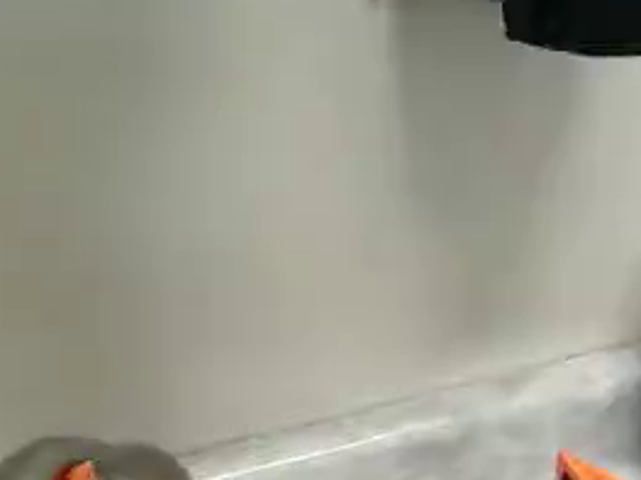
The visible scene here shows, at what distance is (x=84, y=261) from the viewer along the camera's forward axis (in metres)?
0.275

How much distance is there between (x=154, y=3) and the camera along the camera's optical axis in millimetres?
241

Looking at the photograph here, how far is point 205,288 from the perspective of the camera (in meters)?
0.296

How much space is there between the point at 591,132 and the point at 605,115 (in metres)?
0.010

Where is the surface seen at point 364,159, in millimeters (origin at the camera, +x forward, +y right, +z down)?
(288, 21, -37)

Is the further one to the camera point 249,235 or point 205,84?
point 249,235

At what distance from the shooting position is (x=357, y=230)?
0.994ft

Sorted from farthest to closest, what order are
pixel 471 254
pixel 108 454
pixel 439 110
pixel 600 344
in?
1. pixel 600 344
2. pixel 471 254
3. pixel 439 110
4. pixel 108 454

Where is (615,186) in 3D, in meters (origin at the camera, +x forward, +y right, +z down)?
(0.329, 0.163, -0.028)

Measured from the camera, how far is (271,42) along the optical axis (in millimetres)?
257

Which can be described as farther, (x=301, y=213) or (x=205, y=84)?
(x=301, y=213)

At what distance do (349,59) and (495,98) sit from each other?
7.6 cm

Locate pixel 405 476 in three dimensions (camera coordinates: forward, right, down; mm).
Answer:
(355, 55, 152)

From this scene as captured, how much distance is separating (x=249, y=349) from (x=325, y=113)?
0.429ft

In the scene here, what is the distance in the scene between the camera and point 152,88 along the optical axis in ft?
0.830

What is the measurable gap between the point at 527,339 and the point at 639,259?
8.1 centimetres

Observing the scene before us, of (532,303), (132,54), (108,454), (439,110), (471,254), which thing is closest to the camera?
(108,454)

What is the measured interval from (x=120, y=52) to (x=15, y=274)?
0.365ft

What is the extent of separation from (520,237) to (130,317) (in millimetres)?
215

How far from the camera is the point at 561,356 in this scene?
377mm

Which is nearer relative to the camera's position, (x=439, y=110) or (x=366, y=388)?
(x=439, y=110)

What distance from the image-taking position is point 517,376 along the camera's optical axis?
1.213ft

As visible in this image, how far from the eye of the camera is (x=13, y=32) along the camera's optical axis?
23.3 cm
